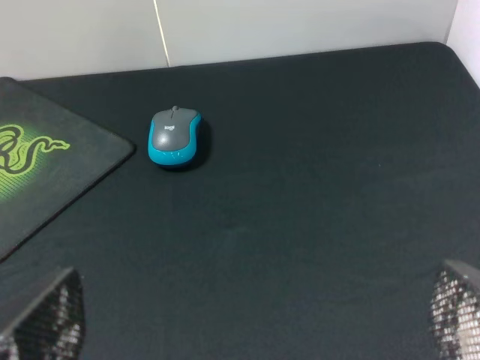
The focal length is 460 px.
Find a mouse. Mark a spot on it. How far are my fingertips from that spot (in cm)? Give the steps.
Where the fingertips would meet: at (251, 294), depth: about 12.0 cm
Mouse: at (174, 127), depth: about 50.2 cm
Forward = object depth - fingertip depth = 50.2 - 12.0 = 38.2 cm
Right of the fingertips: about -7.6 cm
Down from the fingertips: about -8.9 cm
Distance = sqrt(forward^2 + right^2 + down^2) = sqrt(38.2^2 + (-7.6)^2 + (-8.9)^2) = 40.0 cm
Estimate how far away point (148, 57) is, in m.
0.640
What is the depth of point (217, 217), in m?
0.456
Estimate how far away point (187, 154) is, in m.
0.494
